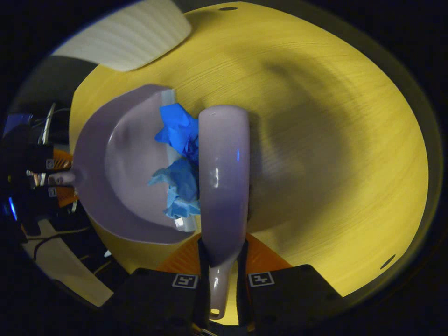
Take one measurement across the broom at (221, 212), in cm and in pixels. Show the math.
True span: about 3.4 cm
Endpoints: (200, 212), (248, 212)
Span in pixels = 248 - 200 = 48 px
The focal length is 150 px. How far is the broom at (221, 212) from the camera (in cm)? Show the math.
Distance = focal length * true span / span in pixels = 150 * 3.4 / 48 = 10.6 cm
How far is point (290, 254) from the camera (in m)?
0.143
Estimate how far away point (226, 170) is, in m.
0.097
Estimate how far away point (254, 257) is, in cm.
9.3
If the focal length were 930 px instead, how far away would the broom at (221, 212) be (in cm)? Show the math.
Distance = focal length * true span / span in pixels = 930 * 3.4 / 48 = 65.9 cm
